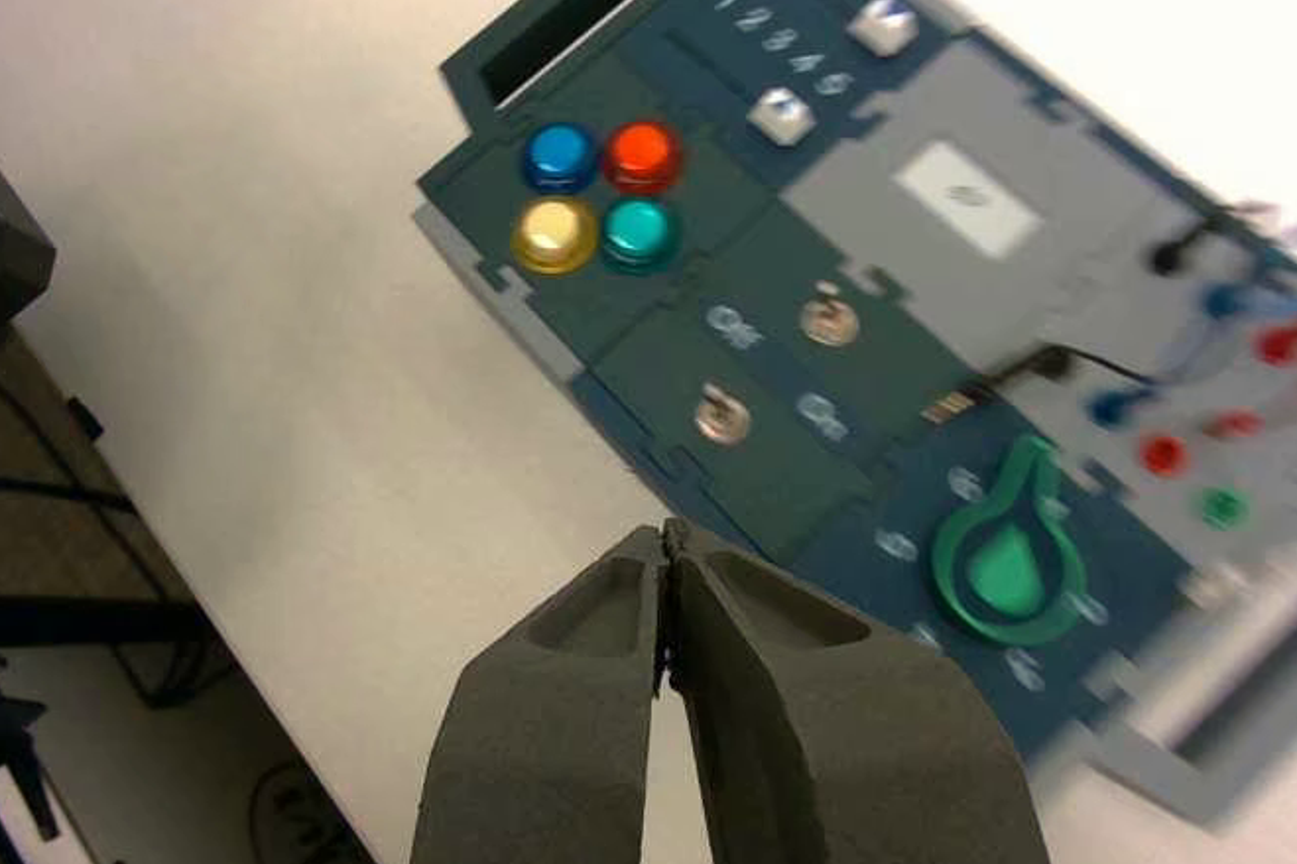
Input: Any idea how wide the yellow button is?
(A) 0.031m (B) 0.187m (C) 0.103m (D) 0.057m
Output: A
